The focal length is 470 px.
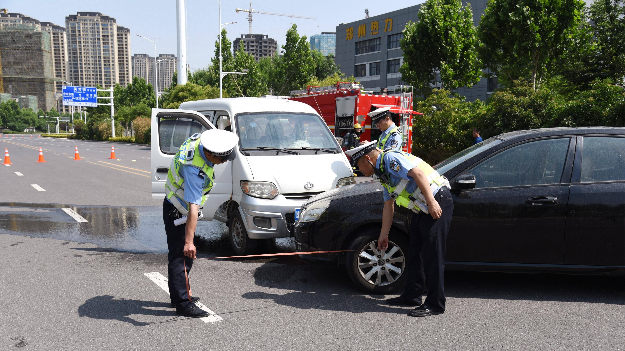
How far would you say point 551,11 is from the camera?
54.7 feet

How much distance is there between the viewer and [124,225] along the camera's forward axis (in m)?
8.41

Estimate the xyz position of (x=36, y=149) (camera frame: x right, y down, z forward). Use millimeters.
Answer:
(-20868, -1941, 35625)

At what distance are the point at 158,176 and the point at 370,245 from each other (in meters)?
3.61

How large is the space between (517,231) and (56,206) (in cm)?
954

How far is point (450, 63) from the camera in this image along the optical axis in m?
23.5

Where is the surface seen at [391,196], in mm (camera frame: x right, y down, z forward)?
(698, 191, 4188)

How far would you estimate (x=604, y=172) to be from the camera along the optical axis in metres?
4.39

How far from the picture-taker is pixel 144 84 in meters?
68.1

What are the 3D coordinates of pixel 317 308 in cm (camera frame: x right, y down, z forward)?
(4, 123, 435)

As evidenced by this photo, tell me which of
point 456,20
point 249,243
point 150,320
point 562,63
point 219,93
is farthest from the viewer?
point 219,93

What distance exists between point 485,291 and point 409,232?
3.56 ft

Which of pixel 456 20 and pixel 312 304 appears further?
pixel 456 20

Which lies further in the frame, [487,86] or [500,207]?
[487,86]

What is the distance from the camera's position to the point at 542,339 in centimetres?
368

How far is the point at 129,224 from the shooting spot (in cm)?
853

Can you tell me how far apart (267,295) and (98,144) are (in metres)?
51.4

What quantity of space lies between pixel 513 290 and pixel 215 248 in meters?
3.95

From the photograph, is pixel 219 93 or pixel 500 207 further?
pixel 219 93

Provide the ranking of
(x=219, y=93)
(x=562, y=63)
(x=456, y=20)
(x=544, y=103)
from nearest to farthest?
1. (x=544, y=103)
2. (x=562, y=63)
3. (x=456, y=20)
4. (x=219, y=93)

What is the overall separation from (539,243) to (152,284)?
390cm

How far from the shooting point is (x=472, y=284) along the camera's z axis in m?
5.00

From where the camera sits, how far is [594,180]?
438 cm
